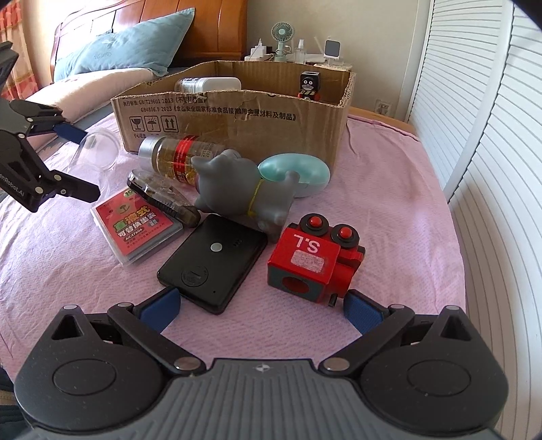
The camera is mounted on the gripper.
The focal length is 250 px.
The direct distance between the red toy train at [315, 260] and the cardboard box at [264, 119] works out to 12 cm.
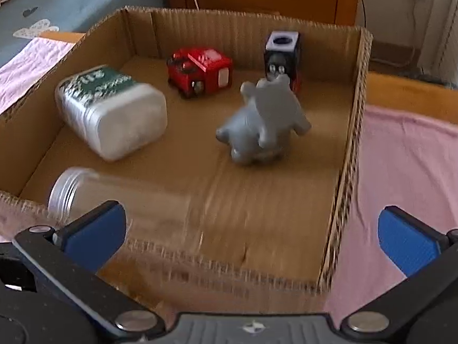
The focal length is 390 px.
The direct distance between the cardboard box at [253, 241] and the grey toy at [259, 128] works out to 7 cm.
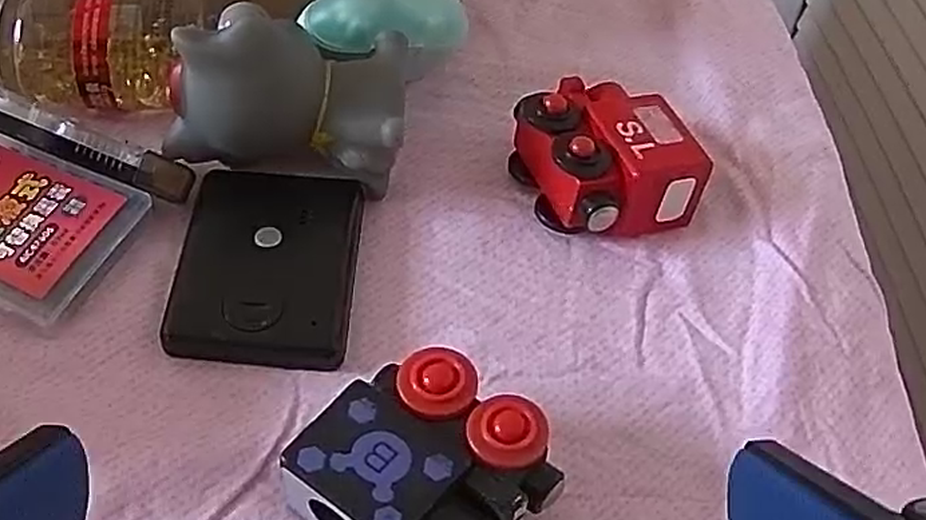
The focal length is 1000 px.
The direct distance between the grey toy animal at [254, 94] and the red card pack at [24, 226] works out to 8 cm.
